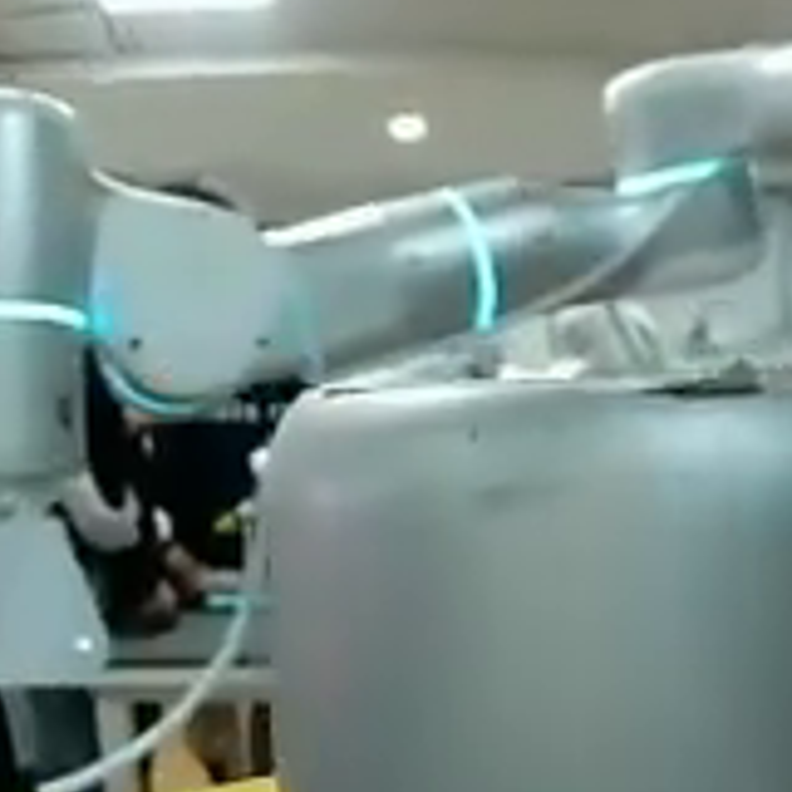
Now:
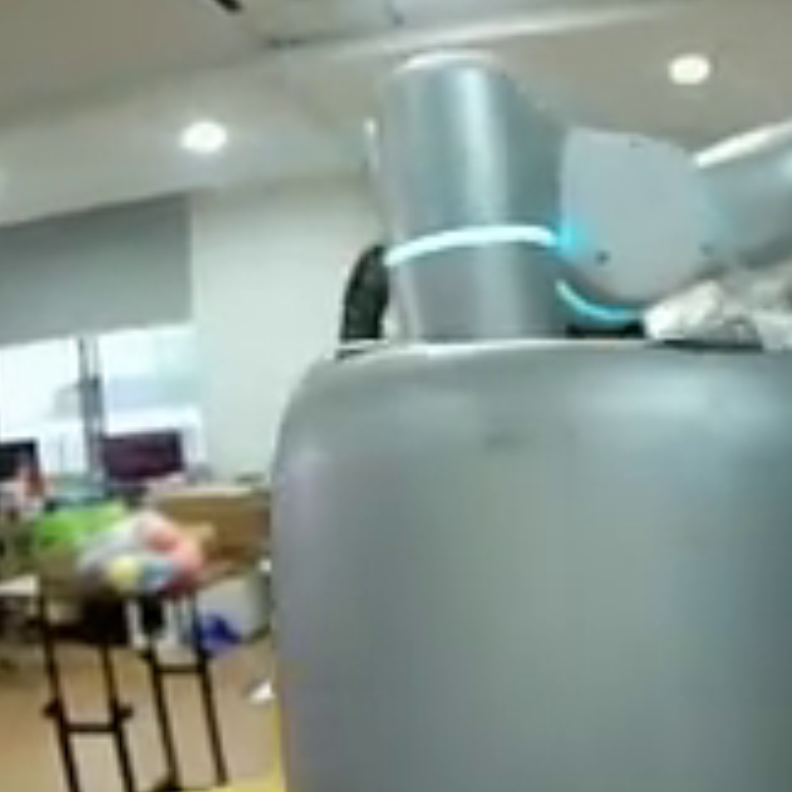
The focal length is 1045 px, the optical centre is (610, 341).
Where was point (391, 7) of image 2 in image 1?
[114, 32]
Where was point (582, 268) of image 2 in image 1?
[119, 354]
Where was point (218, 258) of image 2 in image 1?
out of view
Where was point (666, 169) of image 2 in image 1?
[225, 248]
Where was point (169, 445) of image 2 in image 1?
out of view
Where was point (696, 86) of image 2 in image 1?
[411, 144]
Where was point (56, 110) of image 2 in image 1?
out of view
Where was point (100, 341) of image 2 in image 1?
out of view
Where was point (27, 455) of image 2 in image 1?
out of view
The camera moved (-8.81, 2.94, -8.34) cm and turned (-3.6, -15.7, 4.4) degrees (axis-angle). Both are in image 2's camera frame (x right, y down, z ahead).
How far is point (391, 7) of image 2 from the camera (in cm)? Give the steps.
Match in image 1: (114, 32)
Lens distortion: too large to triangulate
Depth by eye ~ 382.2 cm
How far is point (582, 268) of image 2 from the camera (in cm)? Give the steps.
Match in image 1: (119, 354)
Lens distortion: too large to triangulate
Depth by eye ~ 61.3 cm
